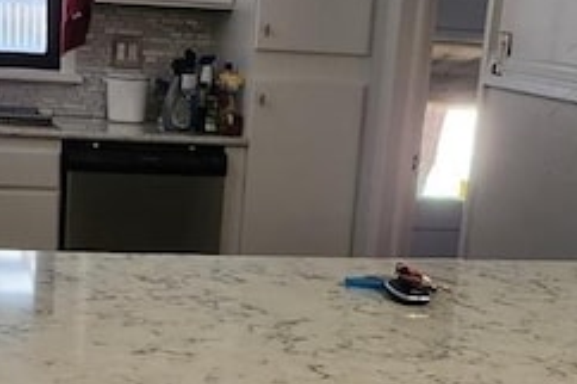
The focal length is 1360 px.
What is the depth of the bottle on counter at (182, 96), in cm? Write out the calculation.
Edge pixels: (186, 48), (176, 133)
Real size ≈ 32.2 cm
Size in pixels = sqrt((186 - 176)^2 + (133 - 48)^2) = 86 px
Distance = focal length * real size / size in pixels = 1360 * 32.2 / 86 = 509.2 cm
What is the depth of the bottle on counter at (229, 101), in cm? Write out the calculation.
Edge pixels: (227, 64), (227, 138)
Real size ≈ 27.4 cm
Size in pixels = 138 - 64 = 74 px
Distance = focal length * real size / size in pixels = 1360 * 27.4 / 74 = 503.6 cm
